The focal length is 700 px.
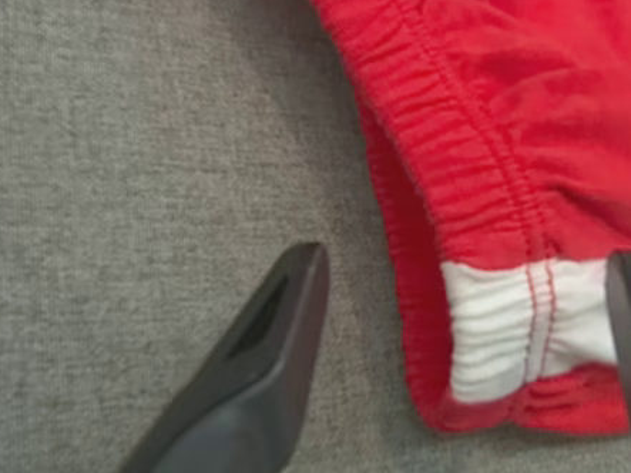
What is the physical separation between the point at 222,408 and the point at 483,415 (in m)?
0.054

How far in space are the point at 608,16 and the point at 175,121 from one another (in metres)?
0.119

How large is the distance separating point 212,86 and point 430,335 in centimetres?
6.2

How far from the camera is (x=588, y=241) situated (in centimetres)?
11.2

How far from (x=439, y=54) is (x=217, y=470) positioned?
0.080 meters

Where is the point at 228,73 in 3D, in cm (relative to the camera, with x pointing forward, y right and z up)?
(13.8, -1.6, 3.1)

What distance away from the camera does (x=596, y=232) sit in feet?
0.375

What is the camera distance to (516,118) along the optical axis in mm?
114

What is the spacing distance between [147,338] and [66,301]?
0.013 metres

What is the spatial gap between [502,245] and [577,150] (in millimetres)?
24

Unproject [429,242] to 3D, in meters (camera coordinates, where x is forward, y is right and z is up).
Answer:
(0.128, 0.021, -0.001)

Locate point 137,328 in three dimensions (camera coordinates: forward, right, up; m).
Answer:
(0.117, -0.028, -0.015)

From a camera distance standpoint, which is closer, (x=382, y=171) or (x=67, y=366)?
(x=67, y=366)

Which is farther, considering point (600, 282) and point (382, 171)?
point (382, 171)

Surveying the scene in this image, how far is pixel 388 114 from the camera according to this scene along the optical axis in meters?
0.113

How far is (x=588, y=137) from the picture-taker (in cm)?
11.4

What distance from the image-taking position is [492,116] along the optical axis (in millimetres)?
114

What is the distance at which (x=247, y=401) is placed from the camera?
7.8 centimetres

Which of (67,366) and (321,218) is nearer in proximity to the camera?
(67,366)

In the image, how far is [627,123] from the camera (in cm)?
11.5

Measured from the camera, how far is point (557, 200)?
109 mm
